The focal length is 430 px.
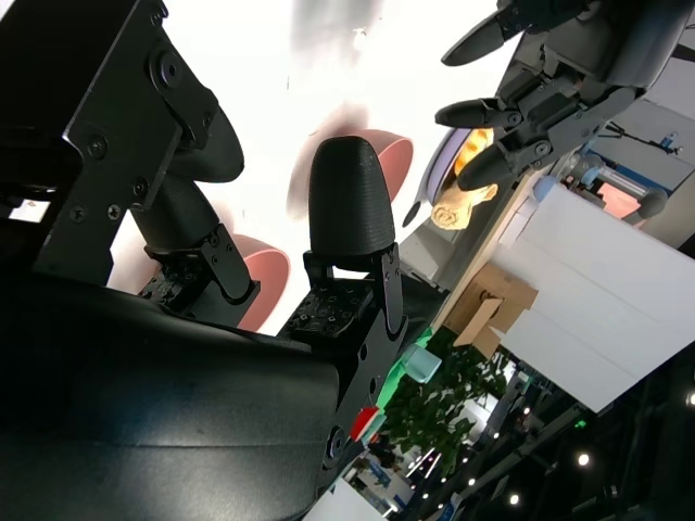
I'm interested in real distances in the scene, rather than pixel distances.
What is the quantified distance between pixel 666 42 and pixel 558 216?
2181 mm

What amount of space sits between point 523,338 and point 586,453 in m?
2.701

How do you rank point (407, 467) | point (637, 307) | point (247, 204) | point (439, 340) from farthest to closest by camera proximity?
point (407, 467)
point (439, 340)
point (637, 307)
point (247, 204)

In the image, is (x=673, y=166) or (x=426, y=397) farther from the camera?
(x=426, y=397)

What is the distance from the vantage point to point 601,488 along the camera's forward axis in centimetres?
382.5

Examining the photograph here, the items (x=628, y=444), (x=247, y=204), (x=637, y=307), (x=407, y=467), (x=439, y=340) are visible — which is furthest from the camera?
(x=407, y=467)

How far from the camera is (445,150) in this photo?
0.685 meters

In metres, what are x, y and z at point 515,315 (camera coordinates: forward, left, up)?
(2.456, -0.947, -0.299)

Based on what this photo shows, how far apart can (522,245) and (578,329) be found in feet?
1.753

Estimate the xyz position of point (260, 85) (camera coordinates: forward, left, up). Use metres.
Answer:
(0.299, 0.063, 0.125)

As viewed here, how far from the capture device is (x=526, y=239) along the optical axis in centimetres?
236.0

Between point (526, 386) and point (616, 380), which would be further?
point (526, 386)

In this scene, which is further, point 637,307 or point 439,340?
point 439,340

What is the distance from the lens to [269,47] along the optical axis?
0.933ft

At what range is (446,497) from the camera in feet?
16.339

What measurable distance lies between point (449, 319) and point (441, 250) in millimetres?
476

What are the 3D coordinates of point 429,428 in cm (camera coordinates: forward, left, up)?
(416.3, -77.1, -160.9)

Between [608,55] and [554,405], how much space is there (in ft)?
17.533

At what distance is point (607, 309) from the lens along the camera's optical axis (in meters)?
2.161

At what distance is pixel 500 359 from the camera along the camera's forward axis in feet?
14.495

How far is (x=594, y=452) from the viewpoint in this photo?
13.802ft

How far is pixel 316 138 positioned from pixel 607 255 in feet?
6.983

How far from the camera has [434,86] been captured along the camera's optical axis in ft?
1.887
